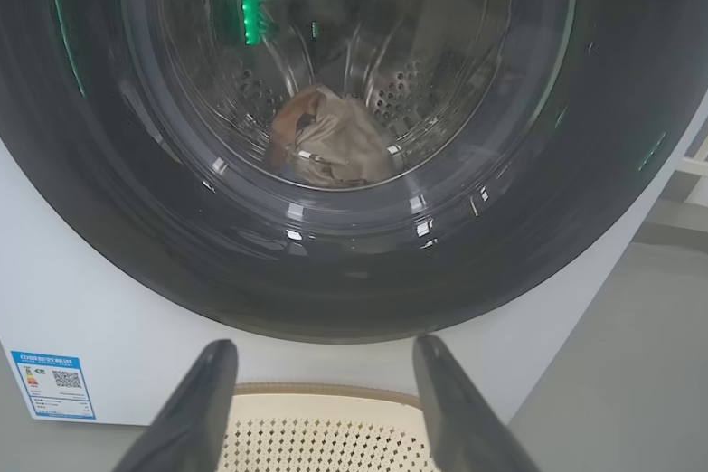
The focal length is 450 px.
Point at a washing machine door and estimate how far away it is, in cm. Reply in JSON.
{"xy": [339, 288], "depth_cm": 35.8}
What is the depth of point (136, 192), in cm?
31.5
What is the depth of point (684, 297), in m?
1.003
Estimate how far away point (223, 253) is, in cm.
34.4
